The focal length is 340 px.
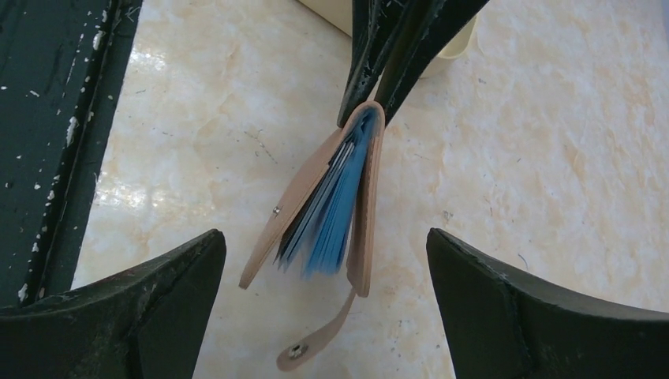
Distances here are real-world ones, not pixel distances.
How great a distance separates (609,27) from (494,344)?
0.59 meters

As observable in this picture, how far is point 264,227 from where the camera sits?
0.793 feet

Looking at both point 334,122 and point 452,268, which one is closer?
point 452,268

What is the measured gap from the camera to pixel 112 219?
206mm

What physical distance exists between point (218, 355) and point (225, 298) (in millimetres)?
35

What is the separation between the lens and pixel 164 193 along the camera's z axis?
8.68 inches

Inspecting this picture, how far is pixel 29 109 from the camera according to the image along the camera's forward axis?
198 millimetres

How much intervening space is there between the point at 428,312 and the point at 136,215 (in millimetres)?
229

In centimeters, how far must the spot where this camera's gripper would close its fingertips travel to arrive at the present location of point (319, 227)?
2.1

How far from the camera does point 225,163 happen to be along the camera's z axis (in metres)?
0.24

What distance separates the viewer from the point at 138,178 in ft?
0.71

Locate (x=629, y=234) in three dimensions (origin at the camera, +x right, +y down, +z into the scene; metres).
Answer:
(0.355, 0.052, 0.407)

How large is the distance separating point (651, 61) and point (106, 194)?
71.1 centimetres

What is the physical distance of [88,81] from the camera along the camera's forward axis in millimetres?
214

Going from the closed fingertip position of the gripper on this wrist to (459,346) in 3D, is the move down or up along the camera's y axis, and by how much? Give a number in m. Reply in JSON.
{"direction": "down", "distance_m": 0.032}

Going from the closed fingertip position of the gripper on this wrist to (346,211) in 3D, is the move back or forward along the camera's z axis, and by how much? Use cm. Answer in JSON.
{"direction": "back", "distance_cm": 2.2}

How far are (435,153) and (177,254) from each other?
0.25 m

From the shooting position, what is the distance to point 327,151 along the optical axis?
133mm

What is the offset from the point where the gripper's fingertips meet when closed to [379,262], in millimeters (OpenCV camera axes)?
(40, 35, 122)

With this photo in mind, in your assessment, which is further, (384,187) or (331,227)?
(384,187)

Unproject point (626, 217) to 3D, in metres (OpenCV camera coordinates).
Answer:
(0.355, 0.031, 0.411)

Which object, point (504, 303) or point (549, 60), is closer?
point (504, 303)

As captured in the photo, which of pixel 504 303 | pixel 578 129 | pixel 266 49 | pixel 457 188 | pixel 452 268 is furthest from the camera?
pixel 578 129

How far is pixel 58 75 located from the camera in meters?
0.21

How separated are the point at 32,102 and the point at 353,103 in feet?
0.66

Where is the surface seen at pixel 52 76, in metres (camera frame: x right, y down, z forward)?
(-0.173, -0.070, 0.206)

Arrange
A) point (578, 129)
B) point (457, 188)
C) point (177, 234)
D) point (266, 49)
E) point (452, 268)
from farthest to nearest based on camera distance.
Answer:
1. point (578, 129)
2. point (457, 188)
3. point (266, 49)
4. point (177, 234)
5. point (452, 268)
